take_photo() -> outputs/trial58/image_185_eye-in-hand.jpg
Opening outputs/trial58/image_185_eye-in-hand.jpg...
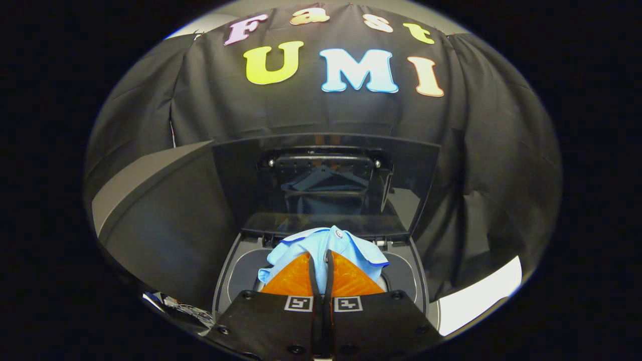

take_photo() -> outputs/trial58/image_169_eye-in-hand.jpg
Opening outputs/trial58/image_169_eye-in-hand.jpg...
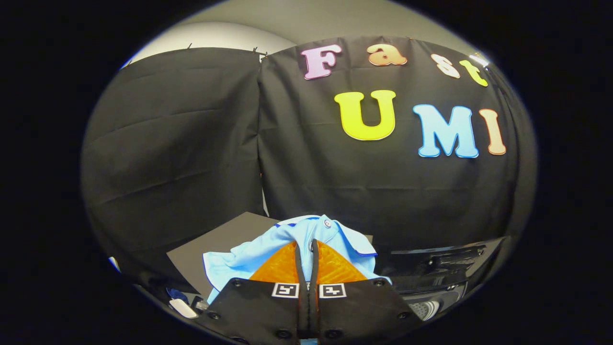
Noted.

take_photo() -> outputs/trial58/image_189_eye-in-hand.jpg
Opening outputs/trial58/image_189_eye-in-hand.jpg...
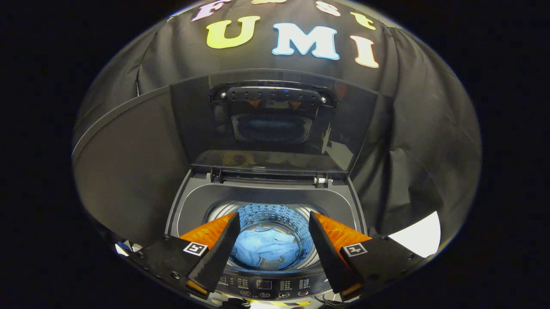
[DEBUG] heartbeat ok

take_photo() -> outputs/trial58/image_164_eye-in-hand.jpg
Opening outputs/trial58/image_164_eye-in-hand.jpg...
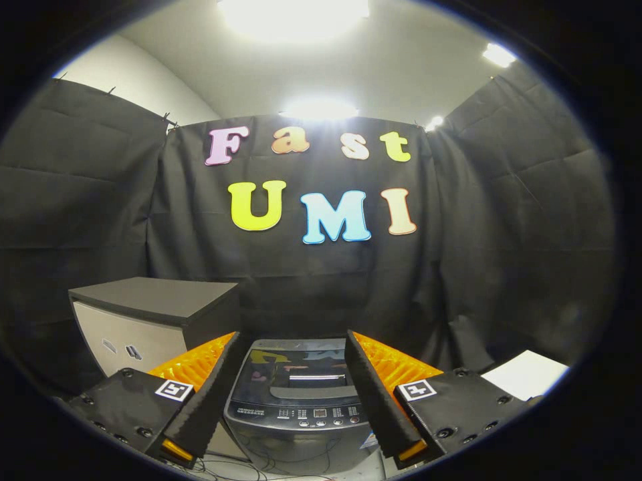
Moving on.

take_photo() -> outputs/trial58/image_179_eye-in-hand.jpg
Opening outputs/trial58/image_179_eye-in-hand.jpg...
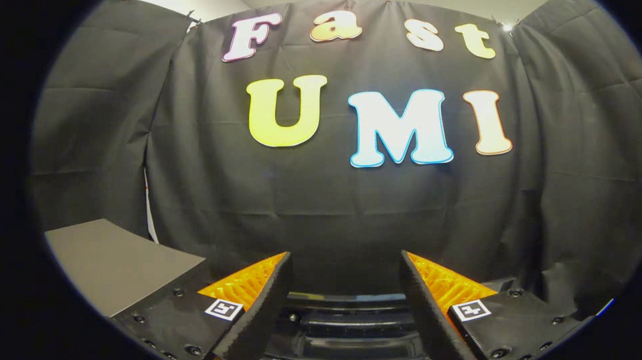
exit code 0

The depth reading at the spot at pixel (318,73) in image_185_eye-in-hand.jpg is 57 cm.
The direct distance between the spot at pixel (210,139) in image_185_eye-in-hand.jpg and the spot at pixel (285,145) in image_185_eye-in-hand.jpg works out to 79 cm.
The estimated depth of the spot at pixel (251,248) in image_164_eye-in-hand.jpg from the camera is 109 cm.
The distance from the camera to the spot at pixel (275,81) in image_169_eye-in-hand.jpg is 78 cm.
